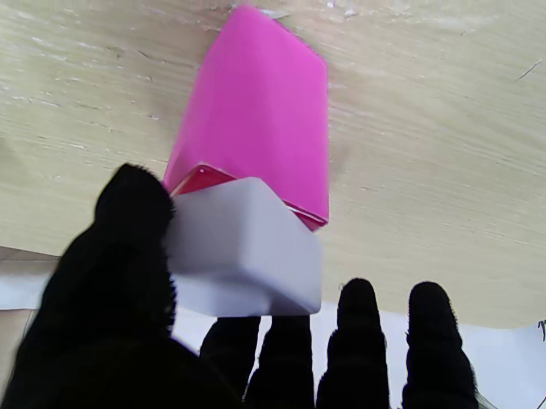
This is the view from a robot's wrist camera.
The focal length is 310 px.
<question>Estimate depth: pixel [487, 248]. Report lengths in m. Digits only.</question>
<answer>0.319</answer>
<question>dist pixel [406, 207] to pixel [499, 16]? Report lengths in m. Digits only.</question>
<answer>0.165</answer>
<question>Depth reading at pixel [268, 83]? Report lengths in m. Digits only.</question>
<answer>0.140</answer>
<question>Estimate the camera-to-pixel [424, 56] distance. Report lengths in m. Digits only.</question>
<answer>0.169</answer>
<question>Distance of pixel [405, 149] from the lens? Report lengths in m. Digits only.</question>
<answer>0.227</answer>
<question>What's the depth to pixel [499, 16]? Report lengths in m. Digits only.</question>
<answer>0.150</answer>
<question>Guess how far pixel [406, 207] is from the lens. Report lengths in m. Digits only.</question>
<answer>0.284</answer>
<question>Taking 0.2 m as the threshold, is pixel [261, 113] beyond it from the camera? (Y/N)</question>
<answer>N</answer>
